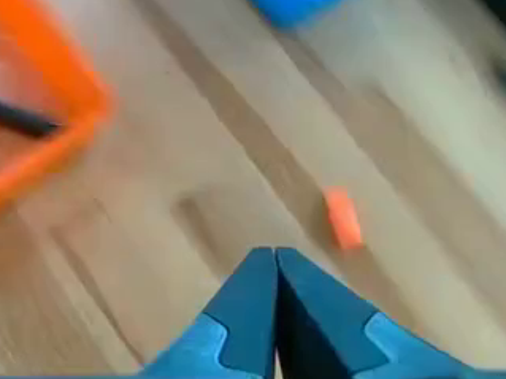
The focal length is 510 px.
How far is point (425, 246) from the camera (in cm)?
22.9
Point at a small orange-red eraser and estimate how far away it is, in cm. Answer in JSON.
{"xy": [341, 211], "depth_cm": 22.5}
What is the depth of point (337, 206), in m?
0.226
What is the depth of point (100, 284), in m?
0.216
